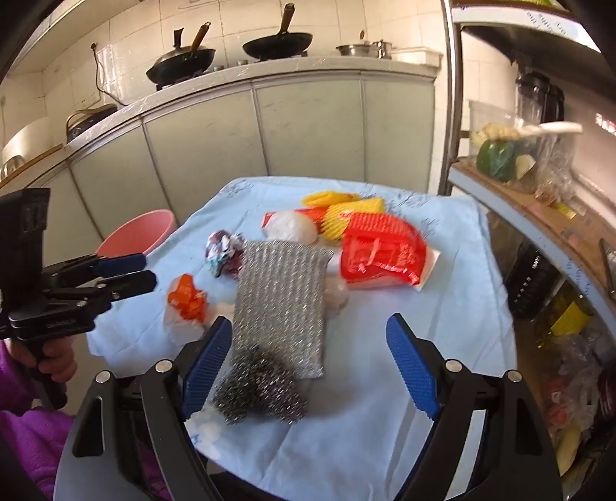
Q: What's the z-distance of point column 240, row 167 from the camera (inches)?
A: 30.5 in.
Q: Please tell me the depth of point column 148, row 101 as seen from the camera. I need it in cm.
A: 51.1 cm.
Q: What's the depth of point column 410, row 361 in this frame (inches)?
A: 3.2 in.
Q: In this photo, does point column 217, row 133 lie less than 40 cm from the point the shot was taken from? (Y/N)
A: N.
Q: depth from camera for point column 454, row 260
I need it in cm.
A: 26.4 cm.
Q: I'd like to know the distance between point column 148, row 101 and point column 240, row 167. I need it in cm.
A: 42.1 cm.
